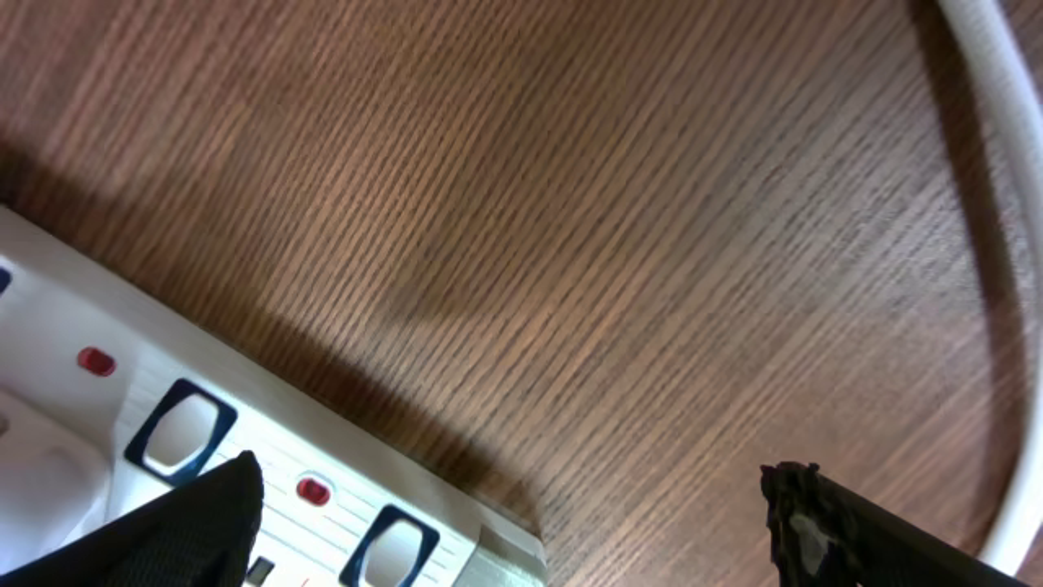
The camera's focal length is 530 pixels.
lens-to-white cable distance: 119mm.
